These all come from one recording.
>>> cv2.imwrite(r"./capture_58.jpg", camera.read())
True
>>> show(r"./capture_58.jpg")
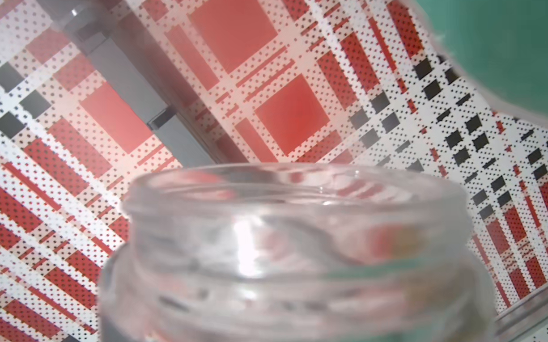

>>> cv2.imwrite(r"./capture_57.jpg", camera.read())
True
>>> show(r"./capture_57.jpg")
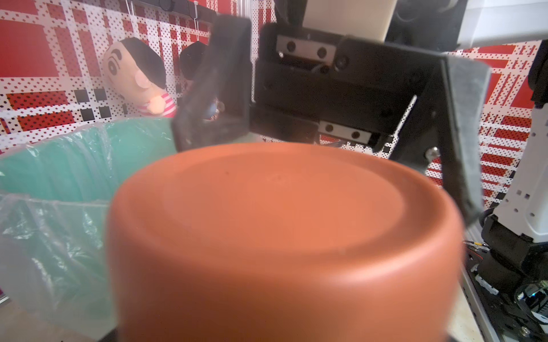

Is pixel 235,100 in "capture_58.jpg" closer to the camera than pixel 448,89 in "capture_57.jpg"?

No.

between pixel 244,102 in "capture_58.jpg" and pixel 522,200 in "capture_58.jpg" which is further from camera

Pixel 522,200 in "capture_58.jpg".

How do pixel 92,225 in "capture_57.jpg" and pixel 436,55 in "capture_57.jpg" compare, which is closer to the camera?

Pixel 436,55 in "capture_57.jpg".

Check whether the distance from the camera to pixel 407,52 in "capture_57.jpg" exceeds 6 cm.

Yes.

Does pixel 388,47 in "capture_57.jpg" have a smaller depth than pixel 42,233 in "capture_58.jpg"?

Yes.

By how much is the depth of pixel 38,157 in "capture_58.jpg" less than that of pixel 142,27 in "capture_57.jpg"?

9 cm.

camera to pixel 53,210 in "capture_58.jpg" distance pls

About 37 cm.

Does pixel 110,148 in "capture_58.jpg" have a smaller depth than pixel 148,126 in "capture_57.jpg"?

No.

